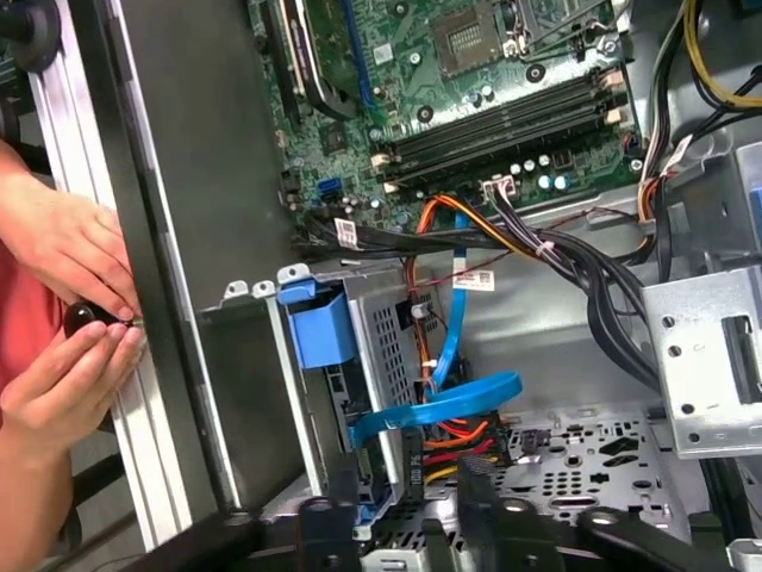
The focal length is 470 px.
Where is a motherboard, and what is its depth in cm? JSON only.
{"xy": [406, 101], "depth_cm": 33.2}
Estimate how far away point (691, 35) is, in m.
0.246
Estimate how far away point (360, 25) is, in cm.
34.0
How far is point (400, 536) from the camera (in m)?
0.207
